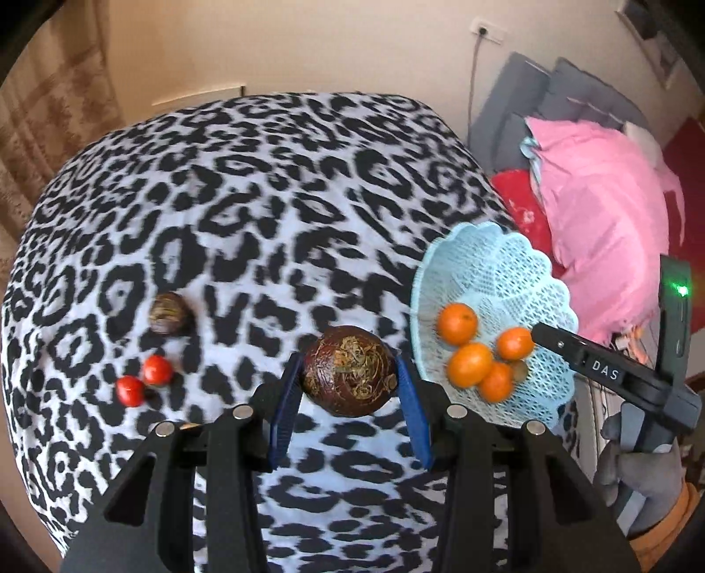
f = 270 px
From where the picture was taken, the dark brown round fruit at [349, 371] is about 0.103 m away.
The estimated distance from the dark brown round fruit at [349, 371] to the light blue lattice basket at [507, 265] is 0.253 m.
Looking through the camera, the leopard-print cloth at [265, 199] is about 0.267 m away.
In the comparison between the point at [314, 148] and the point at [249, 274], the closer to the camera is the point at [249, 274].
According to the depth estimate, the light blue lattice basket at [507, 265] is 0.270 m from the camera.
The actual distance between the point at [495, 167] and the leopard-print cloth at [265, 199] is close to 1.250 m.
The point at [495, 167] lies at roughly 1.086 m from the camera.
